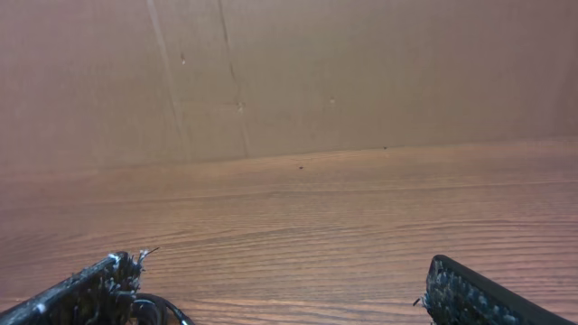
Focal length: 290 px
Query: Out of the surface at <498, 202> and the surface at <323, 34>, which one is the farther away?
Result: The surface at <323, 34>.
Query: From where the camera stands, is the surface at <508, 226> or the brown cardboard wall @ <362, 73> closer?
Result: The surface at <508, 226>.
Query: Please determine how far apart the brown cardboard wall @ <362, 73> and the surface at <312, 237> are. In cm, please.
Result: 34.2 centimetres.
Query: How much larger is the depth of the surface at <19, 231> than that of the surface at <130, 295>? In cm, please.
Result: 41.3 centimetres.
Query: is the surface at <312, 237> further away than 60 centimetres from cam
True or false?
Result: False.
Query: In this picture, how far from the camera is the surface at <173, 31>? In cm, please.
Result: 57.3 centimetres.
